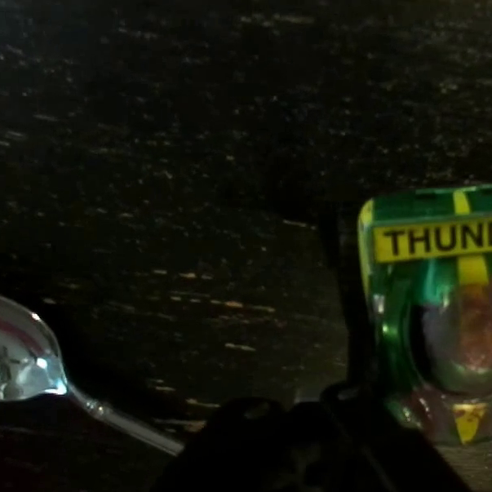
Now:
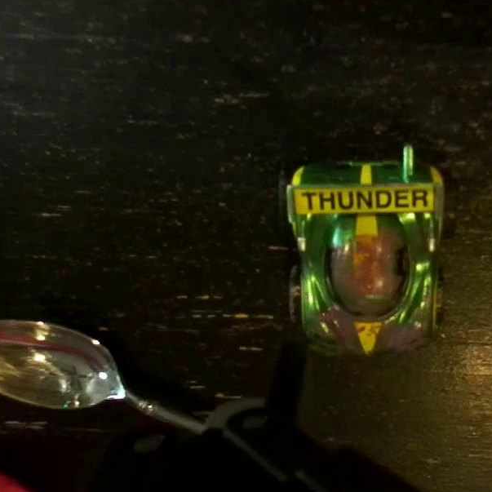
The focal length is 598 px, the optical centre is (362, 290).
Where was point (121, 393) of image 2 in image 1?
[63, 388]
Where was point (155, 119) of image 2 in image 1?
[156, 32]
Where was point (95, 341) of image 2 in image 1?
[36, 316]
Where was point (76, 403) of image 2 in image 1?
[0, 395]
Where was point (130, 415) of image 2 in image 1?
[76, 416]
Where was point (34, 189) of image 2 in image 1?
out of view
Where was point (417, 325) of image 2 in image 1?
moved
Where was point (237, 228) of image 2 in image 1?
[245, 191]
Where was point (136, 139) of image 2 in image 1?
[127, 55]
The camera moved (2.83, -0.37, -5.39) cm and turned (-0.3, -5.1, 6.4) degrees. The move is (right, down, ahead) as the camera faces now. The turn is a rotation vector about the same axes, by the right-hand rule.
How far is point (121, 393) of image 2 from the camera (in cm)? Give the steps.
In image 1: (63, 388)
Lens distortion: small
Corrected for the turn = (63, 388) rotated by (0.3, 5.1, -6.4) degrees = (139, 410)
Disparity in x = 139 - 121 = 18 px
Pixels from centre = 139 - 362 = -223 px
Depth = (focal length * move right - pixels from centre * move ahead) / disparity = (598 * 2.83 - (-223) * (-5.39)) / 18 = (1692.34 - 1201.97) / 18 = 490.37 / 18 = 27.2 cm
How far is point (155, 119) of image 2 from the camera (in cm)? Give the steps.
In image 1: (156, 32)
Lens distortion: small
Corrected for the turn = (156, 32) rotated by (0.3, 5.1, -6.4) degrees = (187, 57)
Disparity in y = 57 - 119 = -62 px
Pixels from centre = 57 - 290 = -233 px
Depth = (focal length * move down - pixels from centre * move ahead) / disparity = (598 * (-0.37) - (-233) * (-5.39)) / (-62) = (-221.26 - 1255.87) / (-62) = -1477.13 / (-62) = 23.8 cm
